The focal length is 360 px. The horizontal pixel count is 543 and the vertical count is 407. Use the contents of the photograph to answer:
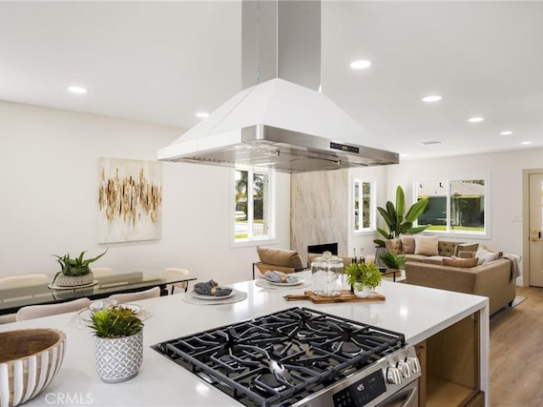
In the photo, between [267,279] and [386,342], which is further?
[267,279]

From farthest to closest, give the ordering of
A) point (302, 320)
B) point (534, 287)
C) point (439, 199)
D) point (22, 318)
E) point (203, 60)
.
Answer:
point (439, 199) > point (534, 287) > point (203, 60) > point (22, 318) > point (302, 320)

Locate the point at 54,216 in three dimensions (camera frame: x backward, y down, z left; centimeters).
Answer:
(-397, 15, 238)

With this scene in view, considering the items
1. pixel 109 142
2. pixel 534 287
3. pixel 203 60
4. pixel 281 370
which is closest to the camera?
pixel 281 370

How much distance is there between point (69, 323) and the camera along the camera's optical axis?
64.9 inches

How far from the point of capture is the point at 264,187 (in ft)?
20.5

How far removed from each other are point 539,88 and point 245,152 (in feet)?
9.92

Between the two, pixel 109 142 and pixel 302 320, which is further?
pixel 109 142

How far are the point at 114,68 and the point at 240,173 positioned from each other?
318 centimetres

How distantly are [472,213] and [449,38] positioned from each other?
6.17 m

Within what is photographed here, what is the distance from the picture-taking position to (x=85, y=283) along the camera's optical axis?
10.1 feet

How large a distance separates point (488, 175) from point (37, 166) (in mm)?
7500

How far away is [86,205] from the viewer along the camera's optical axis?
13.7 feet

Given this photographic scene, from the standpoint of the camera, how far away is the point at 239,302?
2.02 meters

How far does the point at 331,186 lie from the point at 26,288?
5115 mm

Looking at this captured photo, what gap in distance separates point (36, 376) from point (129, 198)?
3795 mm

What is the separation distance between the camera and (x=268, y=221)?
245 inches

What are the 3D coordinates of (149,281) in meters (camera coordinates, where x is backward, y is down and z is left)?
(-3.36, 0.73, 1.14)

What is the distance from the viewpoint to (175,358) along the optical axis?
1.25 meters

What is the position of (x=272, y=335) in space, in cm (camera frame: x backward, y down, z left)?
(-146, 54, 0)

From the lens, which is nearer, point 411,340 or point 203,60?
point 411,340

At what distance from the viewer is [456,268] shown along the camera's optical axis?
4.44 metres

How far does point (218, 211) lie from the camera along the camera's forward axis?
5.38 m
